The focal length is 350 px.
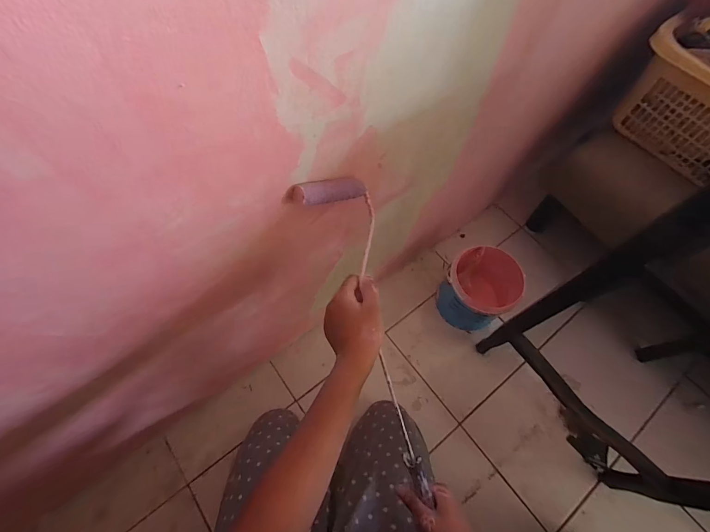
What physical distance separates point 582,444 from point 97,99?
117.4 cm

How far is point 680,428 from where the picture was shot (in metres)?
0.99

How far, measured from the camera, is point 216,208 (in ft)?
1.21

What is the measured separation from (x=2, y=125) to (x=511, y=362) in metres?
1.07

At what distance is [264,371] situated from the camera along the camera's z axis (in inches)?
36.69

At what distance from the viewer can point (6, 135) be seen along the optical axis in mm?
215

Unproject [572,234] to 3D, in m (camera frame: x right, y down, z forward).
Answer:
(0.640, -0.092, 1.015)

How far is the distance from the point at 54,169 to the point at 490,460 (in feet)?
3.33

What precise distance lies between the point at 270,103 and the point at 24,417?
51.0 centimetres

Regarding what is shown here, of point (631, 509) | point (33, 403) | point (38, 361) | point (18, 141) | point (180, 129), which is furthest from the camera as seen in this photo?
point (631, 509)

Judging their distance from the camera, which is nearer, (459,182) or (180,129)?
(180,129)

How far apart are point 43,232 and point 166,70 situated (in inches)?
6.33

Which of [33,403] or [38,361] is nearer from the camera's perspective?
[38,361]

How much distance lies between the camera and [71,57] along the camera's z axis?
0.675 ft

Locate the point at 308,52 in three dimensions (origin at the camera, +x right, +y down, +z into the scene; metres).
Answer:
(-0.042, -0.190, 0.307)

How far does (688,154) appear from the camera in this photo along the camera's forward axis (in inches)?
30.45

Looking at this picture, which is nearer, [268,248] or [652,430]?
[268,248]

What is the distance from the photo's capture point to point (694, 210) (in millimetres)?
398

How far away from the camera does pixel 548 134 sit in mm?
1298

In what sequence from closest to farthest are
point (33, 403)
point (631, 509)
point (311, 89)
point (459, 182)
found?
point (311, 89) → point (33, 403) → point (459, 182) → point (631, 509)

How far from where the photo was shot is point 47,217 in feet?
0.88

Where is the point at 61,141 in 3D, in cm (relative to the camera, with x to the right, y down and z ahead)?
(-20.1, -8.5, 23.6)

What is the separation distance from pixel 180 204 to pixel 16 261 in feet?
0.43
